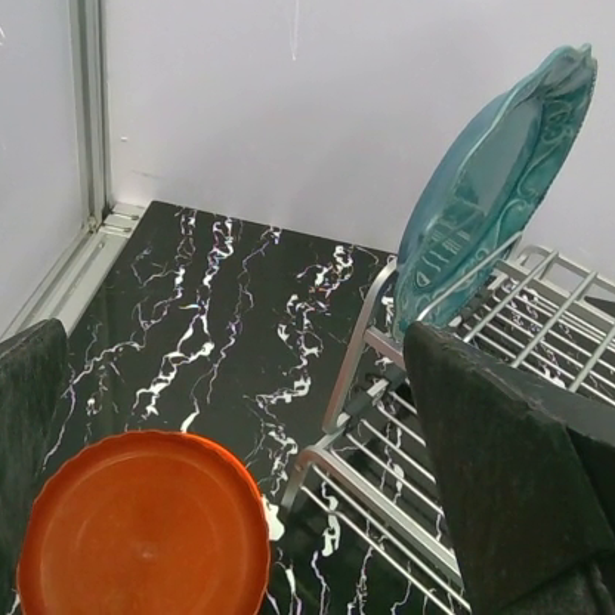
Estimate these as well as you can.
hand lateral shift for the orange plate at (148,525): left by 7.3 cm
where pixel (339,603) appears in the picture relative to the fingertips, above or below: below
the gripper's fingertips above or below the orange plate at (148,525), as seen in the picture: above
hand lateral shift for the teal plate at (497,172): right by 16.5 cm
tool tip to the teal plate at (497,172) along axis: 21.1 cm
